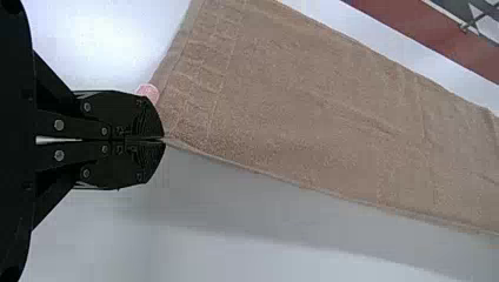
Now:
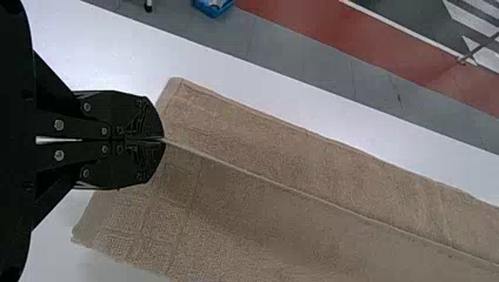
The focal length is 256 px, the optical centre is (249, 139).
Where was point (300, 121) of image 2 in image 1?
[323, 19]
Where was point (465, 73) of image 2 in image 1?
[465, 40]
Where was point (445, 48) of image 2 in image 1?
[449, 14]
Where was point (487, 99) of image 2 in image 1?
[482, 67]
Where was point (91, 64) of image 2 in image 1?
out of view
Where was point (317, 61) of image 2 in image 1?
hidden
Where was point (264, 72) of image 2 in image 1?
out of view
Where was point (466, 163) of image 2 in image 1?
[451, 75]
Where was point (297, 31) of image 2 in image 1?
out of view
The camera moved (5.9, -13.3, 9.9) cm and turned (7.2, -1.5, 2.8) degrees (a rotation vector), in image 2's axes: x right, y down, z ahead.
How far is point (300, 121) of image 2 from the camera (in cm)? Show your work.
Match in image 1: (323, 19)
Lens distortion: small
With the camera's turn undone = (323, 19) rotated by (-7.2, 1.5, -2.8) degrees = (322, 52)
Shift in y = 52 − 121 = -69 px
Pixels from centre = 52 − 139 = -87 px
Depth = (focal length × move down − pixels from centre × move ahead) ÷ shift = (256 × (-13.3) − (-87) × 9.9) ÷ (-69) = (-3404.8 − (-861.3)) ÷ (-69) = -2543.5 ÷ (-69) = 36.9 cm
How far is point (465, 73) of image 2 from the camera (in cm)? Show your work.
Match in image 1: (465, 40)
Lens distortion: small
With the camera's turn undone = (465, 40) rotated by (-7.2, 1.5, -2.8) degrees = (463, 64)
Shift in y = 64 − 73 = -9 px, too small to triangulate
Estimated depth ≈ 266.2 cm
